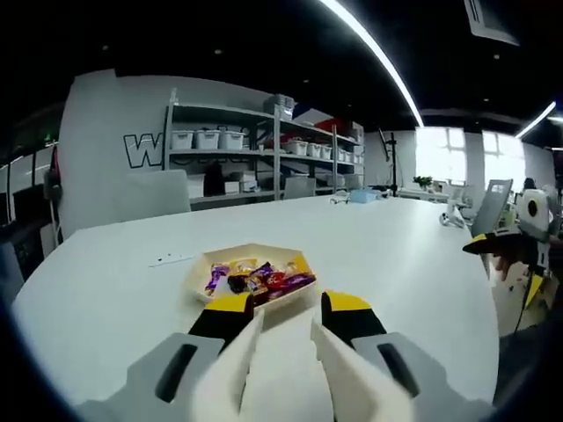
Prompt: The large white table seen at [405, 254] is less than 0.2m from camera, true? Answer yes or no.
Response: no

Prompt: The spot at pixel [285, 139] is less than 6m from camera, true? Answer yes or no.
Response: yes

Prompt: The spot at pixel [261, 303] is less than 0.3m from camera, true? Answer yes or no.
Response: yes

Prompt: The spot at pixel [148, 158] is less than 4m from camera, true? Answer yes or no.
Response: yes

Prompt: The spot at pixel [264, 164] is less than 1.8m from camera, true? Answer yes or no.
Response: no

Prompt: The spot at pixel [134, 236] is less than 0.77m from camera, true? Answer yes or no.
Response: yes

